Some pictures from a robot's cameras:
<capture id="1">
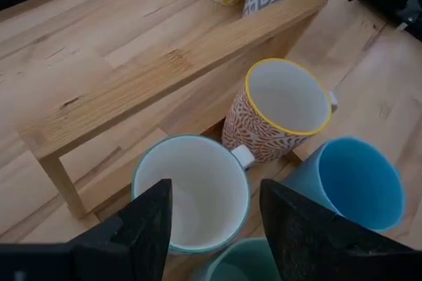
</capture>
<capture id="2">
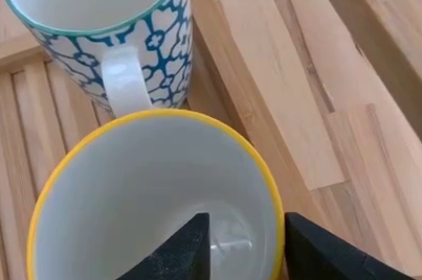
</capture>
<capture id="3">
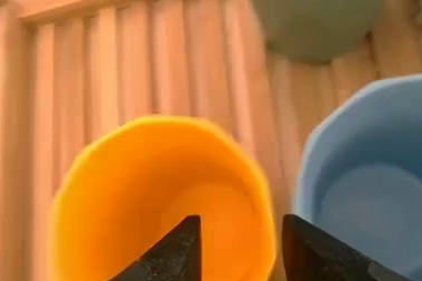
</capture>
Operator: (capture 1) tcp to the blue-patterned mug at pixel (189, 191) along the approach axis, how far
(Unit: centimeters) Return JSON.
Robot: {"answer_cm": 9.7}
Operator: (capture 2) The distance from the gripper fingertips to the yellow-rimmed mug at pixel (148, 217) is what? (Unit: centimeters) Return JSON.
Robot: {"answer_cm": 4.8}
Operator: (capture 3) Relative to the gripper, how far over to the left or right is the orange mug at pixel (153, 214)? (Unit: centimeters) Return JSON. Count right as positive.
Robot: {"right_cm": -4.3}
